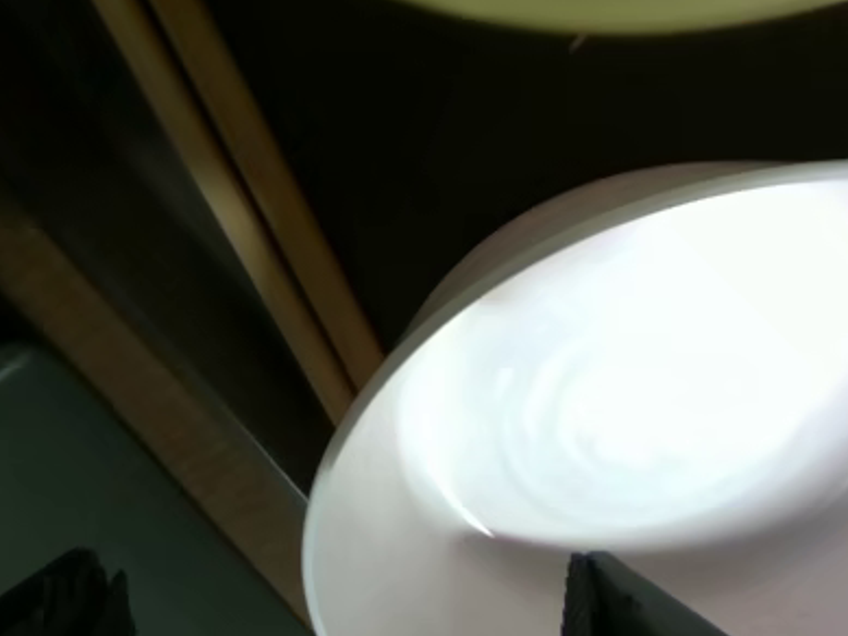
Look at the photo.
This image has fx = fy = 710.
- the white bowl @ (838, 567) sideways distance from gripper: Right 10 centimetres
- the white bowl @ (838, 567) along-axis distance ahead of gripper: 3 centimetres
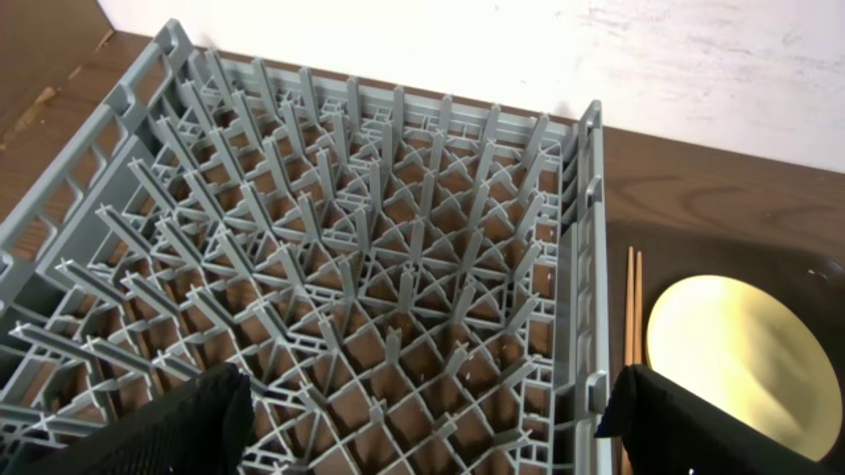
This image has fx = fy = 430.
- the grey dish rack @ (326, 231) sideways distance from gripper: Left 10 centimetres
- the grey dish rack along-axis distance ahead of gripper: 34 centimetres
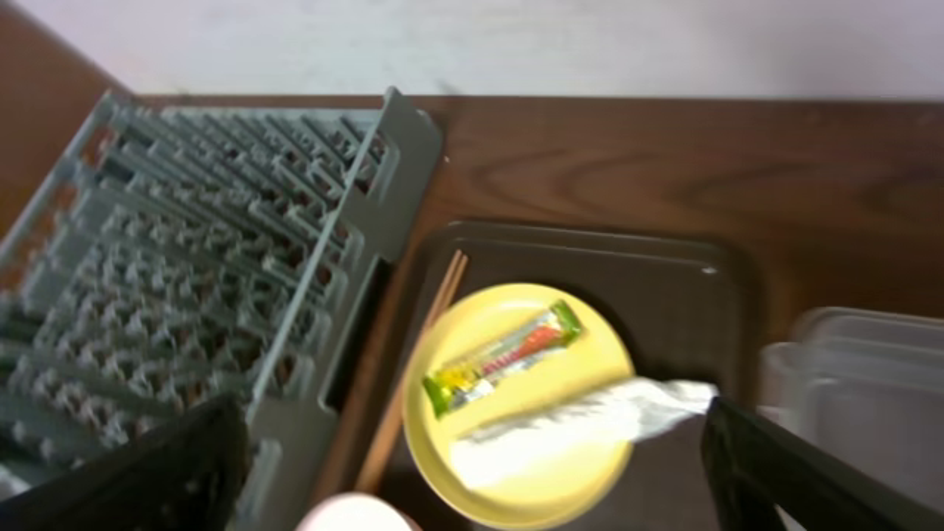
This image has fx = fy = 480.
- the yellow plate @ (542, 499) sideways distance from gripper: Right 5 centimetres
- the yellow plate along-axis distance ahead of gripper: 17 centimetres
